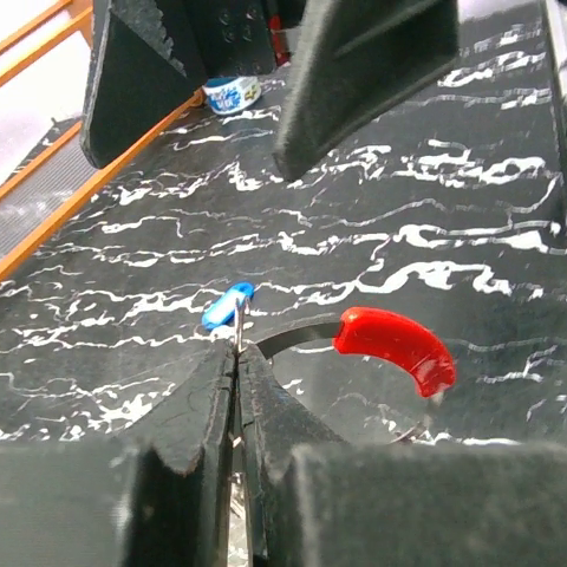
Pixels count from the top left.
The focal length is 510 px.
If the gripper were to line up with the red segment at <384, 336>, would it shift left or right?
Right.

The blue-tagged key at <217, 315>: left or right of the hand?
Left.

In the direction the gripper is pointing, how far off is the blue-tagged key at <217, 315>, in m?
0.150 meters.

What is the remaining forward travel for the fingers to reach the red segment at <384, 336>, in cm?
1.1 centimeters.

